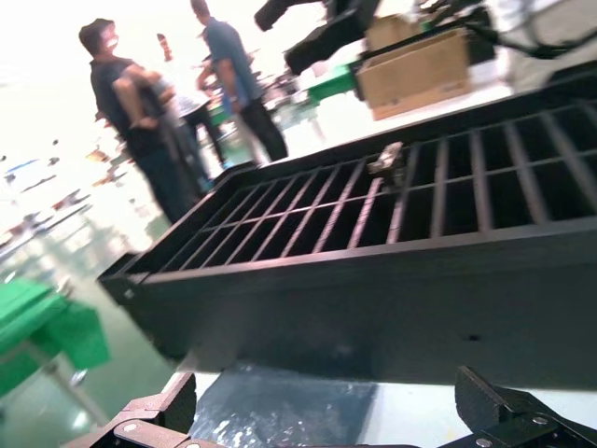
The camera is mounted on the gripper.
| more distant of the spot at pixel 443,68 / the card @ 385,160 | spot at pixel 443,68 |
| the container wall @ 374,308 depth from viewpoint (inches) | 11.4 |
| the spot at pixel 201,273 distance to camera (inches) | 14.1 |
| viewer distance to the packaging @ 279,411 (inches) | 14.1 |
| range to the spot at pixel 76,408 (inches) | 65.1 |
